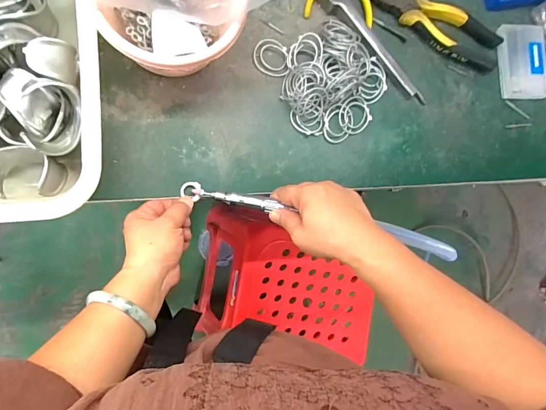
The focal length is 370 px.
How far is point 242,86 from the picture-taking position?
44.3cm

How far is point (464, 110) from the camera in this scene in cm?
50.6

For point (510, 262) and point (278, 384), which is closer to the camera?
point (278, 384)

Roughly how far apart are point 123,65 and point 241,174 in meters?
0.184

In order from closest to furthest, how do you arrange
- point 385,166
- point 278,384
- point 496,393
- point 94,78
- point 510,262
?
point 278,384
point 496,393
point 94,78
point 385,166
point 510,262

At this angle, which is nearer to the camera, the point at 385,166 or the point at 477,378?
the point at 477,378

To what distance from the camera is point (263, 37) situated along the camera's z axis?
0.452 metres

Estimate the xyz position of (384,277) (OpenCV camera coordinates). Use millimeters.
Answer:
(95, 62, 318)

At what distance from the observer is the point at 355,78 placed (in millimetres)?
433

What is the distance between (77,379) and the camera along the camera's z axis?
263 millimetres

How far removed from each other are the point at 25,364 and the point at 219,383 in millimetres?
148

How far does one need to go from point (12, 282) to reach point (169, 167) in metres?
0.908

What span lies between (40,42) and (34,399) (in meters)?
0.305

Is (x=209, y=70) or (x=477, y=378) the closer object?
(x=477, y=378)

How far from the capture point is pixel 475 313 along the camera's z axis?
30.2 centimetres

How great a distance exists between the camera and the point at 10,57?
1.132 feet

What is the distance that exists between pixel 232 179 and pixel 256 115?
83 mm

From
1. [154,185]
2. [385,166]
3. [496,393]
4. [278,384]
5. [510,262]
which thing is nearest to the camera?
[278,384]

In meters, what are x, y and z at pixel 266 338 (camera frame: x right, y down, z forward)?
(-0.006, 0.121, 0.328)

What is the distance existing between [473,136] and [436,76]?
0.308 ft

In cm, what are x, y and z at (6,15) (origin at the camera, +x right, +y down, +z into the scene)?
(-26.1, -18.6, 35.0)

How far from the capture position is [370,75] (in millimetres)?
481

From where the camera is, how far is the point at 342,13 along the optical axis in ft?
1.527
